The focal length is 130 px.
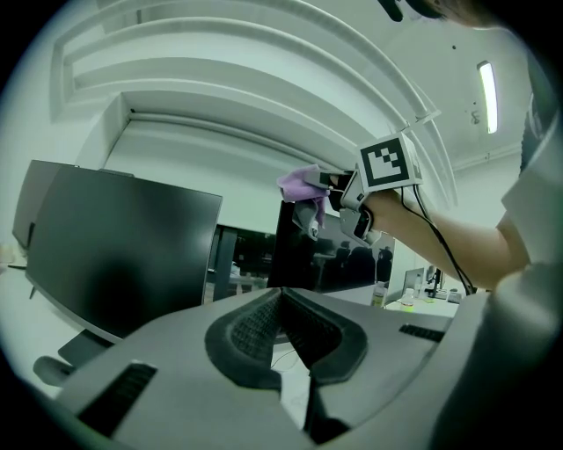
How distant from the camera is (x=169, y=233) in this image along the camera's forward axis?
0.20 m

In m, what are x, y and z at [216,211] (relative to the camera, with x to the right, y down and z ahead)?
(-0.128, -0.024, 0.251)

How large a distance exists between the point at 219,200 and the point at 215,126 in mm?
747

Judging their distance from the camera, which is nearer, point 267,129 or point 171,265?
point 171,265

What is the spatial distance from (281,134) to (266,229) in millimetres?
623

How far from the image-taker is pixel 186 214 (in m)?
0.22

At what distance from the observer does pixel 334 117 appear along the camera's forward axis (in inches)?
29.73

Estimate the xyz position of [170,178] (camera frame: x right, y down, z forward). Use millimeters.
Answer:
(-599, -241, 579)

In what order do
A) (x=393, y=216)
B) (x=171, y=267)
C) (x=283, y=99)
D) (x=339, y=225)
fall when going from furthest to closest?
1. (x=283, y=99)
2. (x=339, y=225)
3. (x=171, y=267)
4. (x=393, y=216)

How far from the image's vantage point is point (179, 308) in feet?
0.59

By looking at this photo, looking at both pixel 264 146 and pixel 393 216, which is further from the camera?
pixel 264 146

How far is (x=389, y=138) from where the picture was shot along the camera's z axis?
118 millimetres

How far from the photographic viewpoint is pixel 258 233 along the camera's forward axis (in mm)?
775

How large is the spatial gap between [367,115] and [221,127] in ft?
3.82

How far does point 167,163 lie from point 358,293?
1.10 meters

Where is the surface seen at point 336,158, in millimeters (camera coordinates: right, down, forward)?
(425, -495, 918)

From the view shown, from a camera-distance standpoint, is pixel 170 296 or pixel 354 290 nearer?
pixel 170 296

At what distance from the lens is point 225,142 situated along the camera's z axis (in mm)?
720

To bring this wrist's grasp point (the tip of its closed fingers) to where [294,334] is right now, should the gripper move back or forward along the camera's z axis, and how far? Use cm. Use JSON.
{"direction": "back", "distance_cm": 2.7}

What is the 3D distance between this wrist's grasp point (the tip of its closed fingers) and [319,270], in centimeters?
26.7

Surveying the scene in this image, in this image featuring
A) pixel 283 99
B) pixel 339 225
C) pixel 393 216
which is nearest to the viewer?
pixel 393 216

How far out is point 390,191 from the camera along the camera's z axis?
0.16 m

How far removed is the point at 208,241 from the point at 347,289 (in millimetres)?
436

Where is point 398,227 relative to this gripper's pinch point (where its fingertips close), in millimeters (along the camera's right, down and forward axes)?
(165, -47, 50)

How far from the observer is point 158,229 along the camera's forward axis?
0.20 m

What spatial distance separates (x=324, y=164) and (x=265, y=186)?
514mm

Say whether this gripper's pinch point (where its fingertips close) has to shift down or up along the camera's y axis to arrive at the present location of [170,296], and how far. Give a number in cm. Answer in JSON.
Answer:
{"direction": "down", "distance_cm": 7.8}
